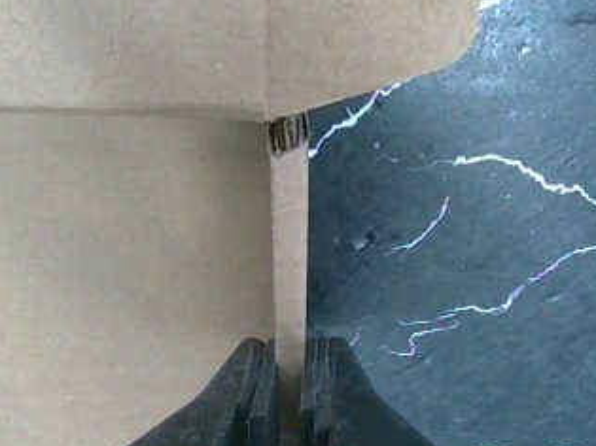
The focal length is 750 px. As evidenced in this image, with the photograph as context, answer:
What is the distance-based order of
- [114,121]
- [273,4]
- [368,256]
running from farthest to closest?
1. [368,256]
2. [114,121]
3. [273,4]

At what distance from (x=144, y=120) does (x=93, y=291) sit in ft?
0.120

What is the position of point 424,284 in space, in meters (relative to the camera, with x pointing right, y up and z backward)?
(0.027, -0.013, -0.156)

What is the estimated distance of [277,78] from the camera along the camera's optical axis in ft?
0.339

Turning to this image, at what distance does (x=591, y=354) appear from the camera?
0.538 feet

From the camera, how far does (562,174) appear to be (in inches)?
5.76

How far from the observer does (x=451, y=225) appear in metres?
0.150

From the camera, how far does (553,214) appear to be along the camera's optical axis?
0.491ft

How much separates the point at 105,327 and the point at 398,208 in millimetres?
63

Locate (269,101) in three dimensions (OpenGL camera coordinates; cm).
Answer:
(-0.4, 1.7, -10.5)

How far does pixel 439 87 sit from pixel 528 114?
0.060 feet

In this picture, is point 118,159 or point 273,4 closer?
point 273,4

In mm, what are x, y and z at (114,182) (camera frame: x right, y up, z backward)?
(-33, 7, -137)

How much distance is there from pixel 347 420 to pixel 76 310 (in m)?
0.073

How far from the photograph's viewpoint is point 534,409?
6.70 inches

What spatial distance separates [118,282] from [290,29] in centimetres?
6.7

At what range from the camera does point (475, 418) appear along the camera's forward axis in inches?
6.73

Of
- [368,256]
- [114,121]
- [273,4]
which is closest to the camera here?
[273,4]

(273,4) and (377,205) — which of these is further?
(377,205)

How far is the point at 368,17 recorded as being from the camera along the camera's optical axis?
3.96 inches

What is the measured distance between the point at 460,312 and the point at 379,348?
0.064 feet

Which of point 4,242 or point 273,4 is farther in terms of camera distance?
point 4,242

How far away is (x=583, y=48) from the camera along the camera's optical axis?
136 millimetres
